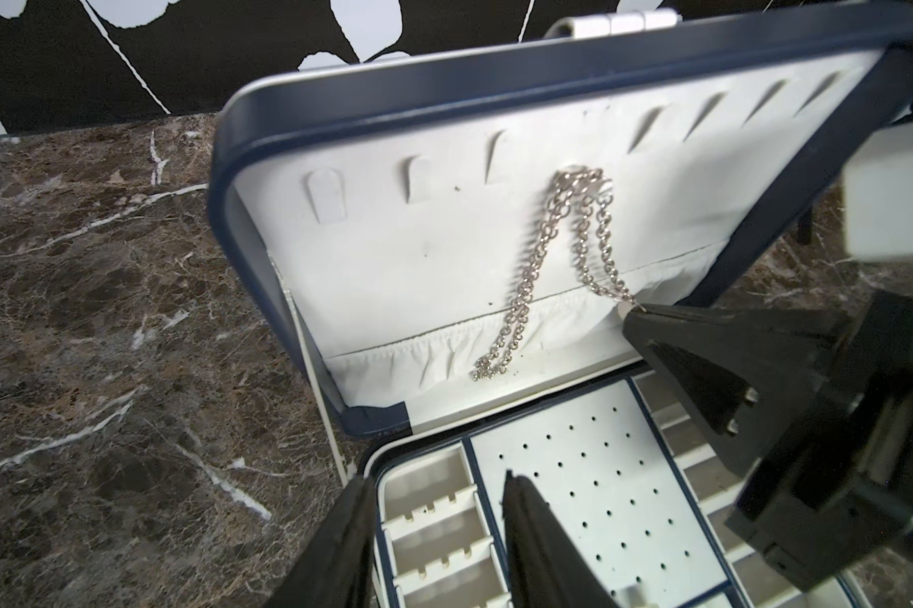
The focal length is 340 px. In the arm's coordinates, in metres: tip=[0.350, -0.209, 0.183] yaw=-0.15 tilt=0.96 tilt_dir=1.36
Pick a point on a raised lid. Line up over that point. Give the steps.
Raised lid: at (435, 95)
Where the gripper would land: (422, 490)
Offset right in the image: about -0.006 m, after correcting for the viewing angle (in raw pixels, the point is right of the landing spot)
Offset up in the image: about 0.077 m
Image right, in the arm's axes = (cos(yaw), sin(yaw)) = (cos(-0.15), sin(-0.15)) = (0.989, -0.149)
Image up, in the arm's axes = (-sin(yaw), cos(yaw)) = (0.149, 0.989)
Move = offset right * image right + offset up * image up = -0.006 * (0.989, -0.149) + 0.077 * (0.149, 0.989) = (0.006, 0.077) m
Target = tip + move = (0.350, -0.209) + (0.006, 0.077) = (0.356, -0.132) m
Distance to move = sqrt(0.006^2 + 0.077^2) = 0.077 m
Already lined up (within 0.02 m)? 0.077 >= 0.02, so no
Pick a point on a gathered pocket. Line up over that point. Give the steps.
Gathered pocket: at (407, 355)
Where the gripper would land: (422, 490)
Offset right in the image: about -0.010 m
Offset up in the image: about 0.055 m
Image right, in the arm's axes = (cos(yaw), sin(yaw)) = (cos(-0.15), sin(-0.15)) = (0.989, -0.149)
Image up, in the arm's axes = (-sin(yaw), cos(yaw)) = (0.149, 0.989)
Move = offset right * image right + offset up * image up = -0.010 * (0.989, -0.149) + 0.055 * (0.149, 0.989) = (-0.002, 0.056) m
Target = tip + move = (0.350, -0.209) + (-0.002, 0.056) = (0.348, -0.153) m
Distance to move = sqrt((-0.002)^2 + 0.056^2) = 0.056 m
Already lined up (within 0.02 m)? 0.056 >= 0.02, so no
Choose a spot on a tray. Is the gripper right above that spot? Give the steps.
Tray: at (594, 478)
Where the gripper would land: (422, 490)
Offset right in the image: about 0.094 m
Offset up in the image: about 0.004 m
Image right, in the arm's axes = (cos(yaw), sin(yaw)) = (cos(-0.15), sin(-0.15)) = (0.989, -0.149)
Image up, in the arm's axes = (-sin(yaw), cos(yaw)) = (0.149, 0.989)
Move = offset right * image right + offset up * image up = 0.094 * (0.989, -0.149) + 0.004 * (0.149, 0.989) = (0.094, -0.010) m
Target = tip + move = (0.350, -0.209) + (0.094, -0.010) = (0.444, -0.219) m
Distance to move = sqrt(0.094^2 + (-0.010)^2) = 0.095 m
Lined up (within 0.02 m)? 0.095 >= 0.02, so no
